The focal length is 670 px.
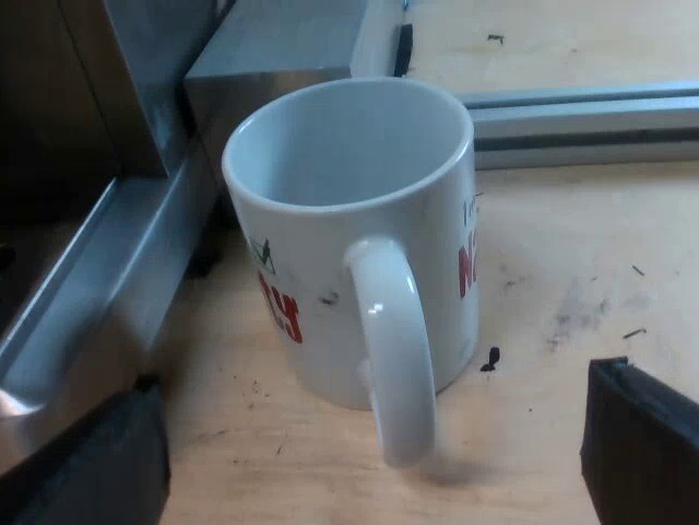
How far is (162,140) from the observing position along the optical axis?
292 millimetres

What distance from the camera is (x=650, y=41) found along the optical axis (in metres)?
0.443

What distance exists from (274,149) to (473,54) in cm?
26.7

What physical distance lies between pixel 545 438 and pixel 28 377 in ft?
0.568

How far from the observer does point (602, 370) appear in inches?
3.97

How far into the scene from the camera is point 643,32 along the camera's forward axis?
45.5 centimetres

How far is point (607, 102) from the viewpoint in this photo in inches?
13.74

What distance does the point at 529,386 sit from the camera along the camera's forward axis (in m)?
0.252

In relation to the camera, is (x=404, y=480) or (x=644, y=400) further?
(x=404, y=480)

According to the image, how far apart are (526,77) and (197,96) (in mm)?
224

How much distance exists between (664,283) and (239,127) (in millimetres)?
185

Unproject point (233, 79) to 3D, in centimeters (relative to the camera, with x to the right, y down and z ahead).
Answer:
(-5.6, -8.7, 29.8)

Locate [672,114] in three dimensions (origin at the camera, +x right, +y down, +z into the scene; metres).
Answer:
(0.155, -0.079, 0.333)

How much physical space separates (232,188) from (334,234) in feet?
0.122

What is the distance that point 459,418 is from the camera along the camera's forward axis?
0.245m

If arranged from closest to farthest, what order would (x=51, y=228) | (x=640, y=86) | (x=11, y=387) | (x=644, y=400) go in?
(x=644, y=400) → (x=11, y=387) → (x=51, y=228) → (x=640, y=86)

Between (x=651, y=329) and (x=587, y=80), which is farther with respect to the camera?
(x=587, y=80)

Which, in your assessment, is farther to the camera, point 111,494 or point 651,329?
point 651,329

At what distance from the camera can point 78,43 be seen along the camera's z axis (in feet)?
0.858

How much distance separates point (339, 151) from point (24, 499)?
0.674ft

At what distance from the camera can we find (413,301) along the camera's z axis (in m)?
0.182

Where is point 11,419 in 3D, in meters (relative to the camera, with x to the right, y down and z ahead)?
(-0.107, 0.045, 0.207)

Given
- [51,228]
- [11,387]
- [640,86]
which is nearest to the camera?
[11,387]
